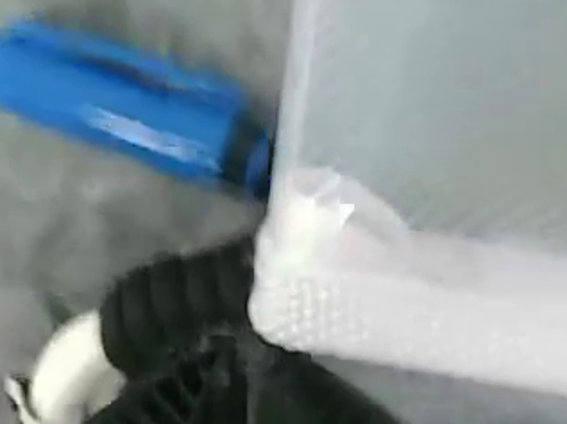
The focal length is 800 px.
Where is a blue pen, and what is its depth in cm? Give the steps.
Pixel: (97, 90)
Edge pixels: (111, 147), (142, 52)
Size in the image = √((142 - 111)² + (147 - 52)²) = 100 px
Actual size ≈ 1.6 cm
Depth = focal length × actual size / size in the image = 800 × 1.6 / 100 = 12.8 cm
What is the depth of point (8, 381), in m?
0.14
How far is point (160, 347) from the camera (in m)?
0.12
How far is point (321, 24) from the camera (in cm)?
12.1
